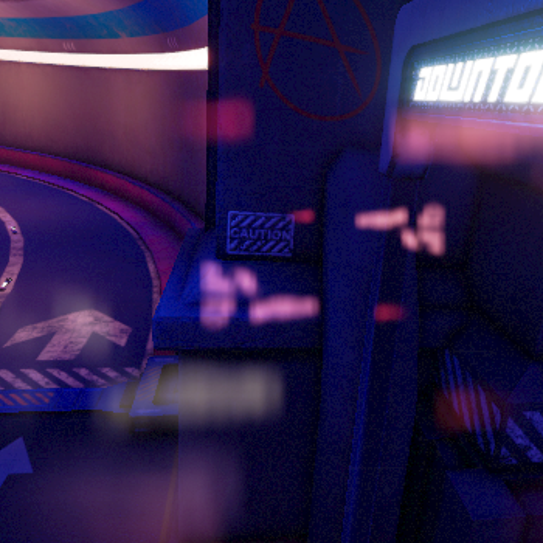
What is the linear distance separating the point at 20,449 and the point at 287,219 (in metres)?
7.37

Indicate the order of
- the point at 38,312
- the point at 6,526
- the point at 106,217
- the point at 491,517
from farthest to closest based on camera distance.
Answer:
the point at 106,217 > the point at 38,312 > the point at 6,526 > the point at 491,517

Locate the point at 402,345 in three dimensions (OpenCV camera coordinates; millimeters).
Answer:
(1641, 900, 5948)

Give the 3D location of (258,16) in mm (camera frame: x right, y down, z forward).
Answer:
(-118, -3099, 6008)

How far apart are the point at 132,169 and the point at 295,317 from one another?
1090 inches

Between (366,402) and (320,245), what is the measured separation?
11.9ft

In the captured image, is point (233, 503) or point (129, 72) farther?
point (129, 72)

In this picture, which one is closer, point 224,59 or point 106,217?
point 224,59

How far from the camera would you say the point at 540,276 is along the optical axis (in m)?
5.28

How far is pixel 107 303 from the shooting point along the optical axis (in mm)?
17209

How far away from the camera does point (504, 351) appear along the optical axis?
583 cm

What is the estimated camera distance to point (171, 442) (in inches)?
417

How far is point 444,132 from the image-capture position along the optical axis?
6.56 m

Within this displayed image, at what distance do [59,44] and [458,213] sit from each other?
35.1m

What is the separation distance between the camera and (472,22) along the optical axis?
1.92m

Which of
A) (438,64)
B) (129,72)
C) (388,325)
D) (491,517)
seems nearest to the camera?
(438,64)

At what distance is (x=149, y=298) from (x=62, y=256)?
589 centimetres

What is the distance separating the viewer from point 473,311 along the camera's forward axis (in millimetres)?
6838

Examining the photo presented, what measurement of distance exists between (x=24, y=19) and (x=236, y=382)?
3628cm

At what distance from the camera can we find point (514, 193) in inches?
230

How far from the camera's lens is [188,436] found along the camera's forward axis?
7.40m

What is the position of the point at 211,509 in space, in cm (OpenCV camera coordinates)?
(-83, 361, 786)
